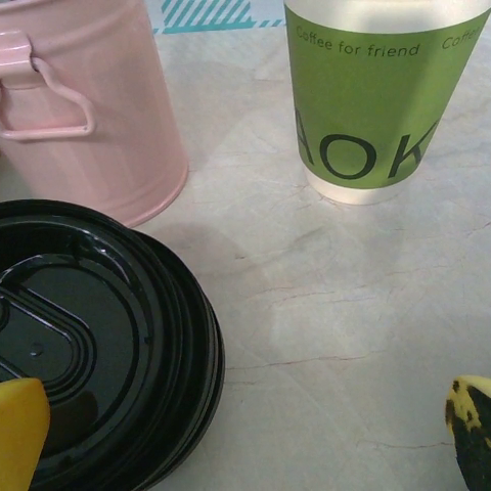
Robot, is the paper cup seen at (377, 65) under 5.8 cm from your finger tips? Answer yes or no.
No.

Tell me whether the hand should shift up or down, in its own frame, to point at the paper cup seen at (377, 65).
Up.

